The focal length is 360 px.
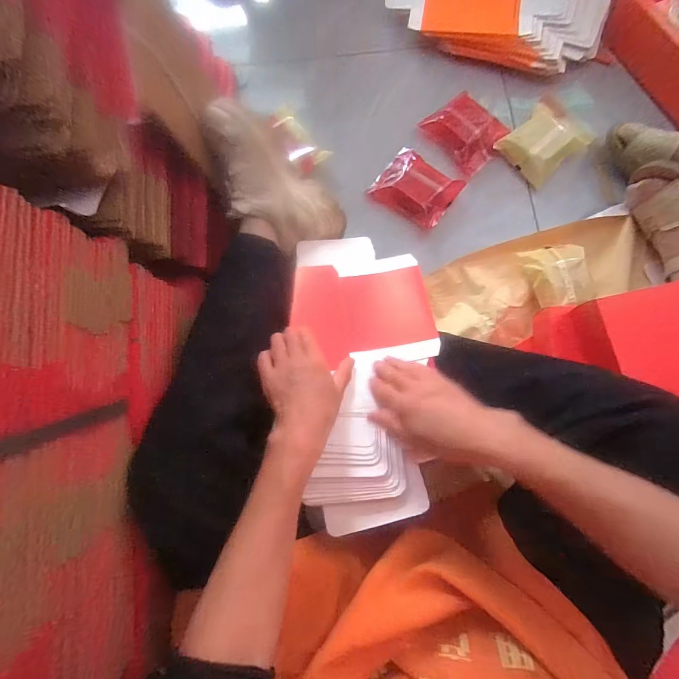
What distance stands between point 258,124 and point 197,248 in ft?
0.655

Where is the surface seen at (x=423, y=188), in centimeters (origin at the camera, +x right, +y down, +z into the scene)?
(13.4, -24.2, 58.4)

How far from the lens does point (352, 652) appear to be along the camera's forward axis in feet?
1.076

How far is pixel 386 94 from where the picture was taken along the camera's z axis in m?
0.660

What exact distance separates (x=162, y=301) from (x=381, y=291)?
271mm

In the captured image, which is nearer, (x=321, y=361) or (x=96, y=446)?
(x=96, y=446)

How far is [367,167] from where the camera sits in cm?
64.0

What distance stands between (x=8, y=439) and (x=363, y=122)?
67.3cm

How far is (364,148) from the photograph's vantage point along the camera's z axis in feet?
2.126

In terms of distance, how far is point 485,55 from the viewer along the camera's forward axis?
641 mm

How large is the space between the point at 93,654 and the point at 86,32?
522 millimetres

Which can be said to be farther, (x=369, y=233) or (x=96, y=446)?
(x=369, y=233)

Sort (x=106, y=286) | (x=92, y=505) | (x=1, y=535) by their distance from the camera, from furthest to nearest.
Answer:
(x=106, y=286) > (x=92, y=505) > (x=1, y=535)

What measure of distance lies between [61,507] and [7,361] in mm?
116

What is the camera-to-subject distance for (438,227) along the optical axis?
0.598 metres

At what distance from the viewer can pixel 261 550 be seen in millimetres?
283

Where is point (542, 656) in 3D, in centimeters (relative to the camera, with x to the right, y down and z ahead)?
(17.3, 27.1, 31.1)

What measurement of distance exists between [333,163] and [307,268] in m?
0.252

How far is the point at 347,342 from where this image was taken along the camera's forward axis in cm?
44.6

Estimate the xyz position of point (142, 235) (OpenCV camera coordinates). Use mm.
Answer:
(-221, -117, 409)

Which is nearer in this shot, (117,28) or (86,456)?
(86,456)

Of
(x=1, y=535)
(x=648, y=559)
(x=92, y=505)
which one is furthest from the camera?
(x=92, y=505)

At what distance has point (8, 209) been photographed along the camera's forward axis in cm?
26.8
